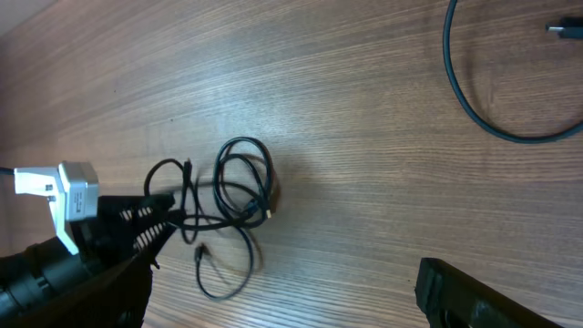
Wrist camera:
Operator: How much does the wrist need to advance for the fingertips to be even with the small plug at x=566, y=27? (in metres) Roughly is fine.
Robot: 0.19
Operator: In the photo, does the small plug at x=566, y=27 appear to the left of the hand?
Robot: no
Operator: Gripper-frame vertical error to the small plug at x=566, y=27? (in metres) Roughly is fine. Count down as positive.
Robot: -0.07
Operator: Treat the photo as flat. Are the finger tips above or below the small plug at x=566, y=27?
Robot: below
